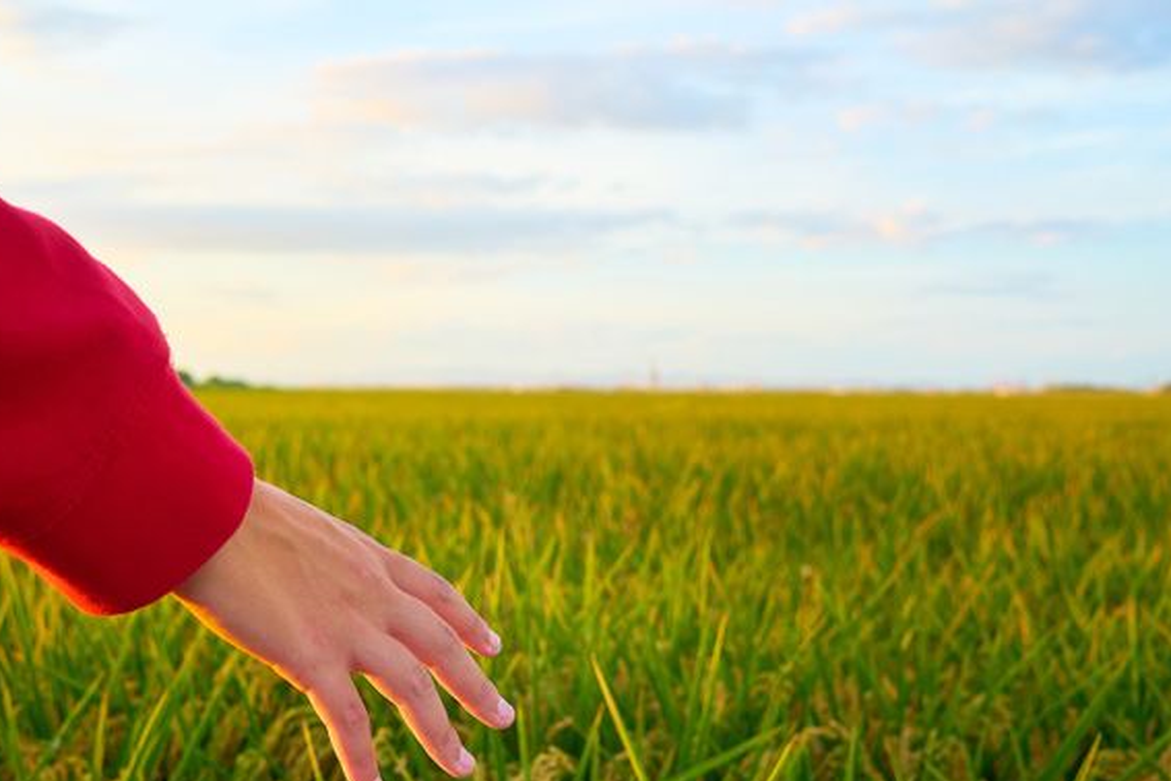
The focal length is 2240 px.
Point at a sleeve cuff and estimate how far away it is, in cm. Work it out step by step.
Location: (143, 507)
Edges: (56, 587), (226, 432)
Apparent span = √((226 − 56)² + (587 − 432)²) = 230 px
Physical span ≈ 10.8 cm
Distance from the camera = focal length × physical span ÷ apparent span = 2240 × 10.8 ÷ 230 = 105.2 cm
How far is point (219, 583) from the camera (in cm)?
110.3
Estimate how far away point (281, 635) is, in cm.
111.5
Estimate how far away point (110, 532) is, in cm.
104.7
